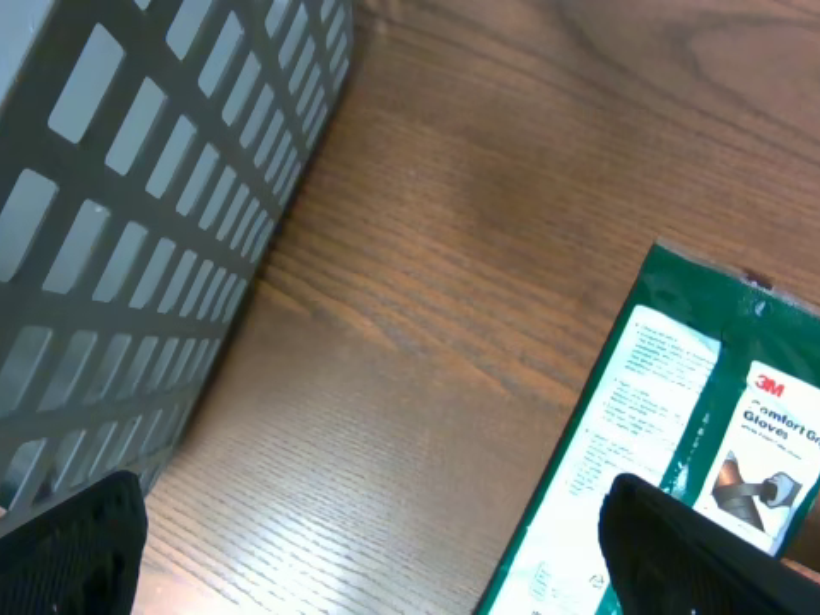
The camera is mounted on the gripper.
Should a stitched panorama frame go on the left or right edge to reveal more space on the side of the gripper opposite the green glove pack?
left
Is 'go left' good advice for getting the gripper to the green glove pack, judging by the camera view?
no
